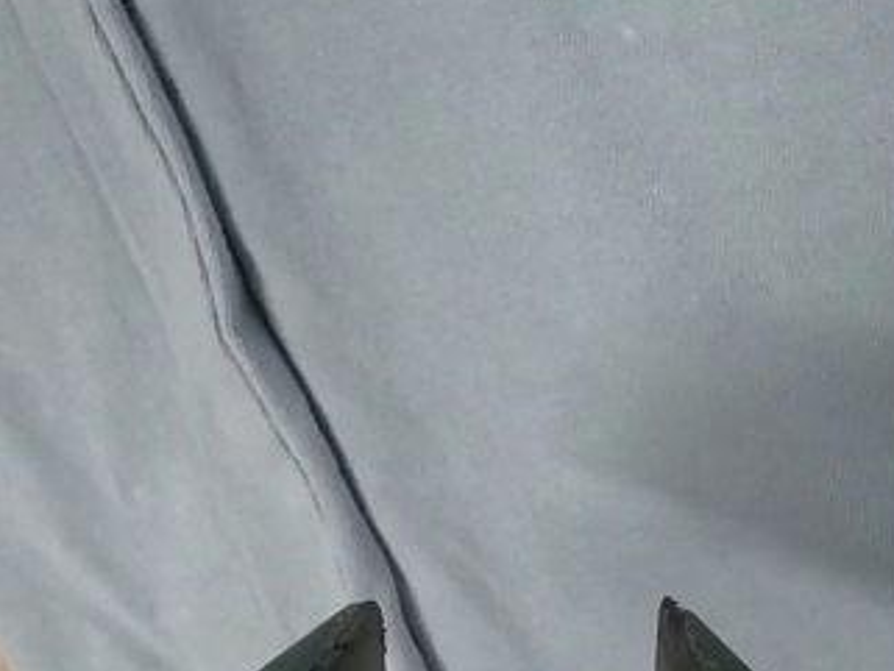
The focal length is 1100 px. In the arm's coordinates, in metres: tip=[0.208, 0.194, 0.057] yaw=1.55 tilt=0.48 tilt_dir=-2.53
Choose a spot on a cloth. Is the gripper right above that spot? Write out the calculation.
Cloth: at (511, 238)
Where the gripper would land: (606, 479)
Gap right in the picture ≈ -0.016 m
Gap up in the picture ≈ 0.041 m
Picture right, in the arm's axes = (cos(yaw), sin(yaw)) = (cos(1.55), sin(1.55)) = (0.021, 1.000)
Picture up, in the arm's axes = (-sin(yaw), cos(yaw)) = (-1.000, 0.021)
Move = gap right × picture right + gap up × picture up = -0.016 × (0.021, 1.000) + 0.041 × (-1.000, 0.021) = (-0.041, -0.015) m
New position = tip + move = (0.208, 0.194) + (-0.041, -0.015) = (0.167, 0.179) m
Distance to move = √((-0.041)² + (-0.015)²) = 0.044 m
Lined up (within 0.02 m)? 0.044 ≥ 0.02, so no
